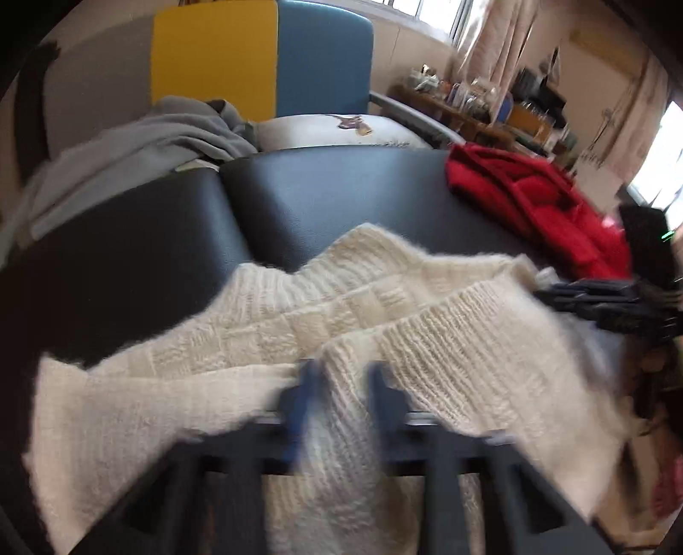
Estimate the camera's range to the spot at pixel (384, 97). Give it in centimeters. About 77.5 cm from the camera.
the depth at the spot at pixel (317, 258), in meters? It's 0.176 m away.
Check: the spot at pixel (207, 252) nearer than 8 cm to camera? no
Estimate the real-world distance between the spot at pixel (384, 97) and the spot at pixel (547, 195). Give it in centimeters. Estimated: 75.5 cm.
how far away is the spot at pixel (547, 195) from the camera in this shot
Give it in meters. About 0.324 m.
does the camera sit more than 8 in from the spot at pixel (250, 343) no
